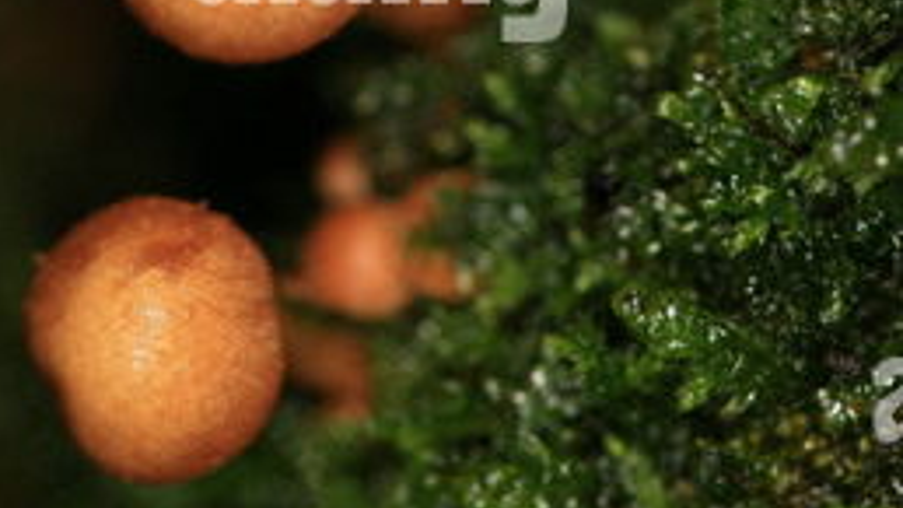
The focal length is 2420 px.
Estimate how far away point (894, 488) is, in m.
0.104
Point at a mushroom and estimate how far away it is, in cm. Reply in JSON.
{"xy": [159, 338], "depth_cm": 10.5}
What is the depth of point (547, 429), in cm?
11.4
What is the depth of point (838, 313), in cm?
10.7
